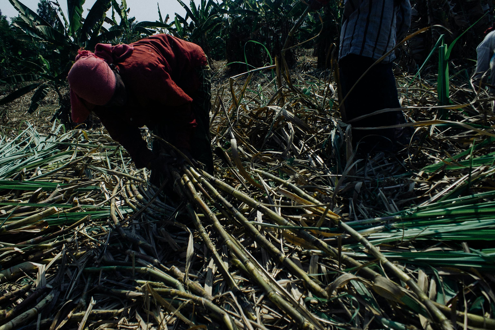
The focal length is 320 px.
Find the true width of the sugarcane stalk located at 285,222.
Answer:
3 centimeters
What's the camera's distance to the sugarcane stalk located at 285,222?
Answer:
141 centimeters
